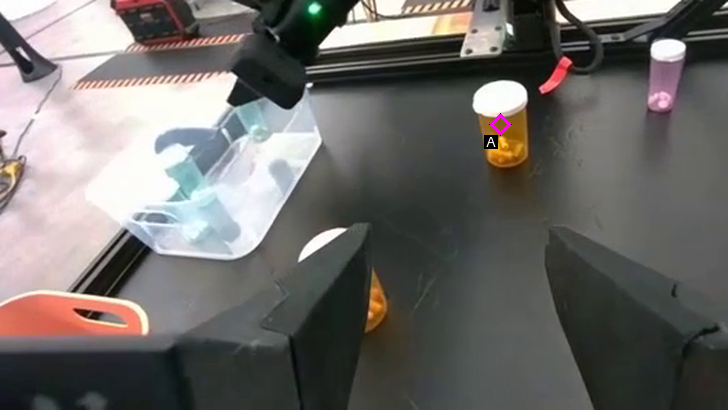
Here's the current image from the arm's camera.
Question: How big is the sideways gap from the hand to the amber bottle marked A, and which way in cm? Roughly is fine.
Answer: right 6 cm

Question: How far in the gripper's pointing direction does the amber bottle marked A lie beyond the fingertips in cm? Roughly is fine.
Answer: 27 cm

